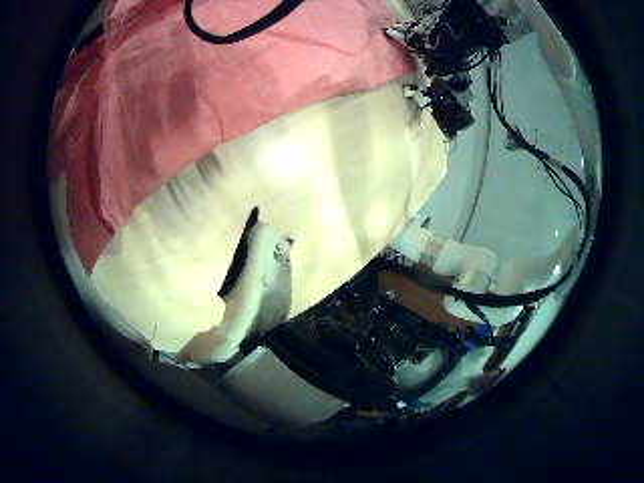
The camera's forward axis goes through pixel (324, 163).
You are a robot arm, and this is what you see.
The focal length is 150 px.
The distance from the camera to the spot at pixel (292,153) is 16.6 cm.
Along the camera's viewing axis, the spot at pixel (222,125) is 11.9 cm out.
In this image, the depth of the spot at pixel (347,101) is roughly 19.2 cm.
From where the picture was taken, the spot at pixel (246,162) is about 14.0 cm away.
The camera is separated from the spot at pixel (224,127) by 12.1 cm.
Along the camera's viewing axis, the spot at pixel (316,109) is 17.2 cm out.
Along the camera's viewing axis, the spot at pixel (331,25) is 15.6 cm out.
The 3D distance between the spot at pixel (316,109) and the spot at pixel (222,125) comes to 10.3 cm.
